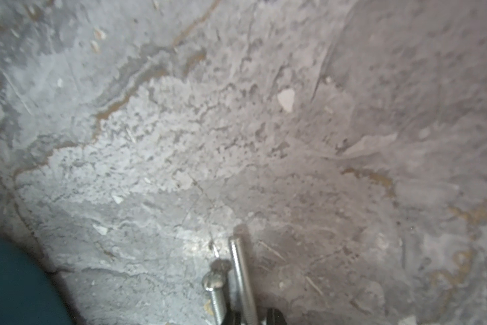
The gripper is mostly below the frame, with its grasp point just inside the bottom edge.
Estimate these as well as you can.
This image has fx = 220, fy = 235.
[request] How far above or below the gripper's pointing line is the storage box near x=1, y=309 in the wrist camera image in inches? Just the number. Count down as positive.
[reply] -0.2
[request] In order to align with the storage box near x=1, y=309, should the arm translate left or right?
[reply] left
